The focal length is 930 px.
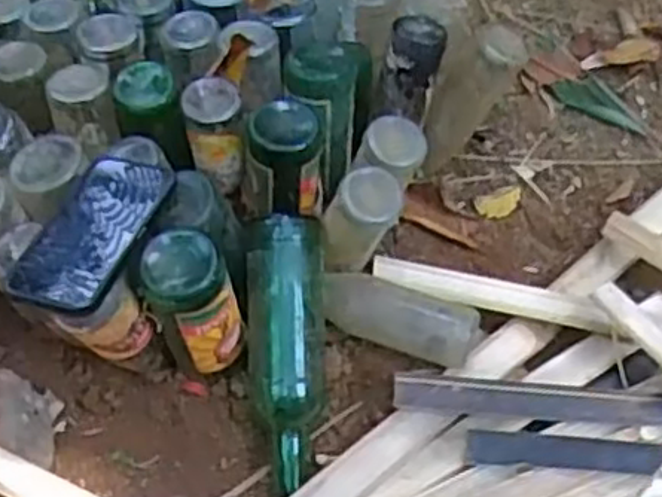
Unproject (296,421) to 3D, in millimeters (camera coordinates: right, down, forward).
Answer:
(-31, 155, 835)

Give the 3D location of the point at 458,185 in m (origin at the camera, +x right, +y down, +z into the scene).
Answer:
(0.144, -0.071, 1.055)

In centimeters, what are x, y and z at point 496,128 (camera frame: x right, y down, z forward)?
(19.8, -14.4, 112.0)

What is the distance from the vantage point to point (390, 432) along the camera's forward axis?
33.24 inches

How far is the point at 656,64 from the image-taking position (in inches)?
47.35

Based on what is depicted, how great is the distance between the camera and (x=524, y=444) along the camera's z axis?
847 mm

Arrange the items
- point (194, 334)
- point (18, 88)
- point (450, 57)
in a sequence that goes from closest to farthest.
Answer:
point (194, 334)
point (18, 88)
point (450, 57)

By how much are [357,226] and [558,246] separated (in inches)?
11.58

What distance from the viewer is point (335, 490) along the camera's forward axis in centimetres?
82.1

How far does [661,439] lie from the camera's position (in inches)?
33.91

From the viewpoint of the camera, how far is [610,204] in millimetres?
1071

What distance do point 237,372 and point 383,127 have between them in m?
0.266

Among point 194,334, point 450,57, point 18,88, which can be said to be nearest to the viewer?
point 194,334

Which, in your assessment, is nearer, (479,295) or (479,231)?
(479,295)

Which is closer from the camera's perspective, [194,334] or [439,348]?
[194,334]

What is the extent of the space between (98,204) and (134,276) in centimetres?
8.0

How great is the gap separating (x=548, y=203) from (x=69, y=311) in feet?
1.861

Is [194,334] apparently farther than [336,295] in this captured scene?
No

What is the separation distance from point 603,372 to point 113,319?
463mm

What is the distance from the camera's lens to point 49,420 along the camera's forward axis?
34.42 inches

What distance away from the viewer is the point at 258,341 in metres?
0.858

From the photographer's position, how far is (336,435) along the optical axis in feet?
2.848

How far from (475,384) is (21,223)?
42.5 cm
